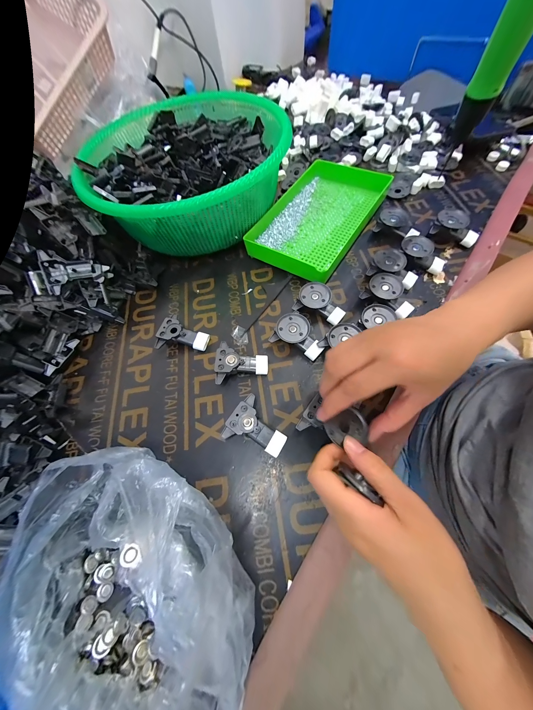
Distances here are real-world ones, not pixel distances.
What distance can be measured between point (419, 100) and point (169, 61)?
685 millimetres

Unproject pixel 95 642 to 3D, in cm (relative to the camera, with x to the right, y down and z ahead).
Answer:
(-15.0, 25.2, 19.7)

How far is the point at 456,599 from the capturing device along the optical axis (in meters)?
0.140

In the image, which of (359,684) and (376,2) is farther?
(359,684)

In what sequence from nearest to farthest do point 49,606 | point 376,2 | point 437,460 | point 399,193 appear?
point 49,606, point 437,460, point 399,193, point 376,2

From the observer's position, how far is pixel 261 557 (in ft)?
0.711

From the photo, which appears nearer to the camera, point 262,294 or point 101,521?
point 101,521

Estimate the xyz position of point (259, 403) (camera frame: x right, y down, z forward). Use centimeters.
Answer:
(-0.9, 6.1, 28.1)

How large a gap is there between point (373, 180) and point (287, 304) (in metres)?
0.295

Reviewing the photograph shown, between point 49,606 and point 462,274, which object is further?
point 462,274

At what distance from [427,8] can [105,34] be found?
0.726m

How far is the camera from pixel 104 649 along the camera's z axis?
0.639 ft

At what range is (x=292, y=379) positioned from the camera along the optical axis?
11.42 inches

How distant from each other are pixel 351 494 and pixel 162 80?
112.8cm

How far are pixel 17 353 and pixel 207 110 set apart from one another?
0.521 meters

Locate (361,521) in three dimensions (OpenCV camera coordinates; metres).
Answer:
(0.067, 0.118, 0.159)

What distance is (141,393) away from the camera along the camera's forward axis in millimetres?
303

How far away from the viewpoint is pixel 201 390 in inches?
11.65

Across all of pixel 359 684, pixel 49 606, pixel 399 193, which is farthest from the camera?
pixel 359 684

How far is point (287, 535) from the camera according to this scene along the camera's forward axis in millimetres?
223

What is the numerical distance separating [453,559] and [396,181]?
0.558m

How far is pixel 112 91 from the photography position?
43.0cm

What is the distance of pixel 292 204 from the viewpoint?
412 mm
